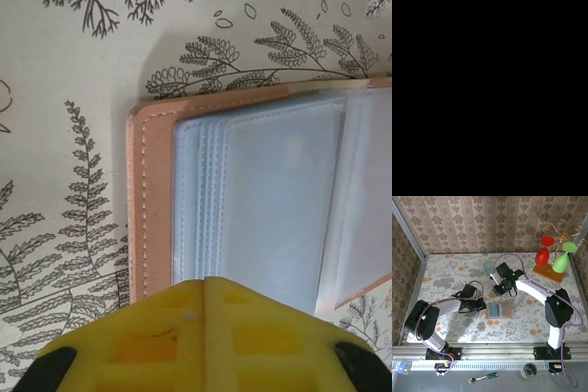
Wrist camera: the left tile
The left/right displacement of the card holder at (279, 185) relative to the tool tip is 23 mm right.
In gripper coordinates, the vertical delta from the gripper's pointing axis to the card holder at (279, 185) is 7 mm up.
